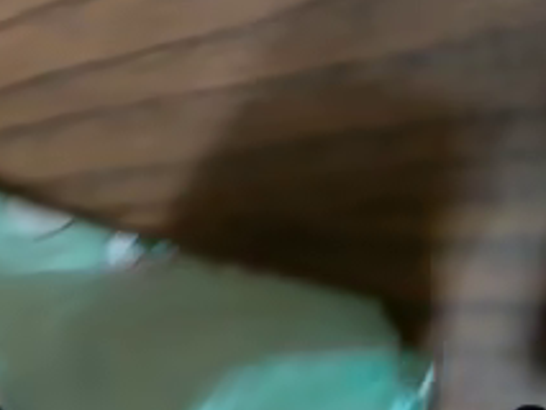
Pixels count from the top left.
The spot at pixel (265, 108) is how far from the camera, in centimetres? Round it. 10 centimetres.
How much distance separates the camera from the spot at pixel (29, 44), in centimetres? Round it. 11 centimetres.
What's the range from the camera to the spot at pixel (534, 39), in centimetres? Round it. 9 centimetres.
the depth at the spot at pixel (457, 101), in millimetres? 92 millimetres.
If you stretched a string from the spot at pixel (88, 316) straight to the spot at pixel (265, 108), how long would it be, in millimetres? 35 millimetres.
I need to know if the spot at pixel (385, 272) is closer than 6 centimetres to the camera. No.
